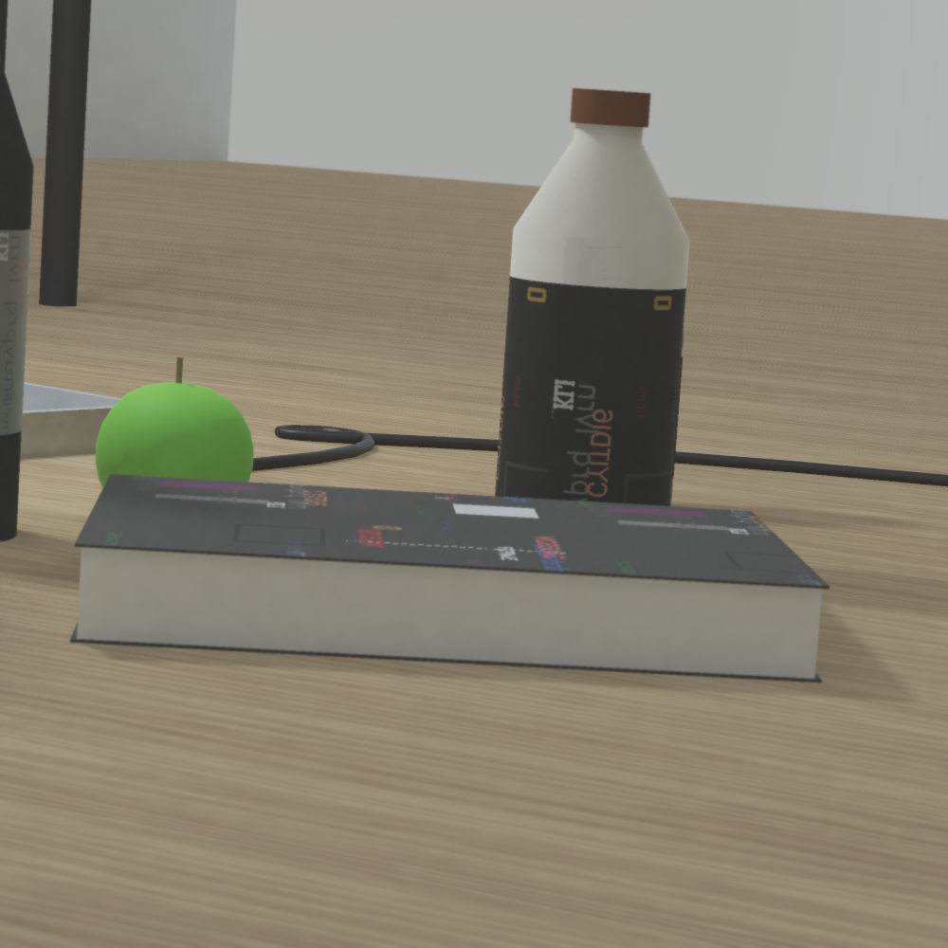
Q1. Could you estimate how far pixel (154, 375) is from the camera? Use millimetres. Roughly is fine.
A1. Approx. 1675 millimetres

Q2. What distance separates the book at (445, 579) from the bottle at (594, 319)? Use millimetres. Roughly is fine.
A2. Approx. 208 millimetres

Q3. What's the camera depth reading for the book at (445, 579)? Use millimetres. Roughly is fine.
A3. Approx. 882 millimetres

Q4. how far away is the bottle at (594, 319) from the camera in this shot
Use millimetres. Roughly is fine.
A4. Approx. 1062 millimetres

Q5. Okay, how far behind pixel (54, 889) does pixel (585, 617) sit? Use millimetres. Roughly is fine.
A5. Approx. 275 millimetres

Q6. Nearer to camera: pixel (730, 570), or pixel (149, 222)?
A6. Pixel (730, 570)

